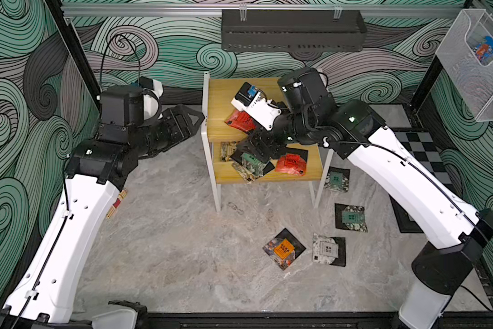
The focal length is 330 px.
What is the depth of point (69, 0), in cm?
96.5
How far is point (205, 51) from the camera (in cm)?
111.7
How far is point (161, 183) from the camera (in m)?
1.03
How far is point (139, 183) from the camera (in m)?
1.02
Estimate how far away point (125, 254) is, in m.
0.88
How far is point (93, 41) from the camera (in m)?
1.08
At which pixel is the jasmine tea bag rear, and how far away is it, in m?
(347, 216), 0.947 m
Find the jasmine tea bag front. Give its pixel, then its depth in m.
(337, 179), 1.022 m
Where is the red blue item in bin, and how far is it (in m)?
(490, 48), 0.843 m
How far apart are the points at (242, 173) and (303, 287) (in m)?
0.33
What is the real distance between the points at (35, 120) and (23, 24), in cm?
25.0
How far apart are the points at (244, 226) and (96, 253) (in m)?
0.40
